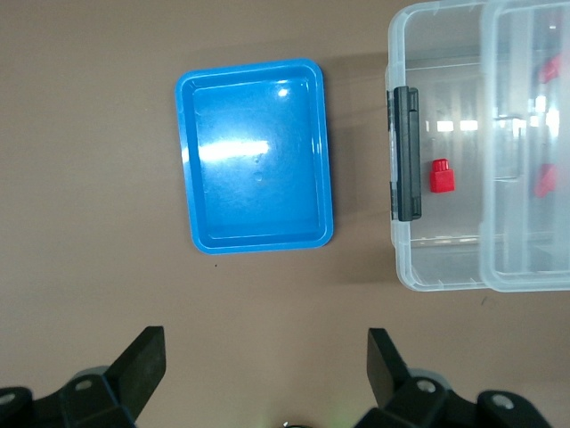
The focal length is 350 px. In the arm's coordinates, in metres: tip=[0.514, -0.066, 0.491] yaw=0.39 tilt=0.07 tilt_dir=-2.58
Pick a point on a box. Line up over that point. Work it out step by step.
Box: at (401, 259)
Where the gripper would land: (301, 224)
Gap right in the image ≈ 0.146 m
Gap up in the image ≈ -0.032 m
Image right, in the arm's axes = (cos(yaw), sin(yaw)) = (cos(0.39), sin(0.39)) = (0.925, 0.380)
Image up, in the arm's axes = (-sin(yaw), cos(yaw)) = (-0.380, 0.925)
Move = gap right · image right + gap up · image up = 0.146 · (0.925, 0.380) + (-0.032) · (-0.380, 0.925) = (0.147, 0.026) m
Target = tip + move = (0.514, -0.066) + (0.147, 0.026) = (0.661, -0.040) m
Length of the move = √(0.147² + 0.026²) = 0.149 m
Lined up to begin with (within 0.02 m)? 0.149 ≥ 0.02, so no
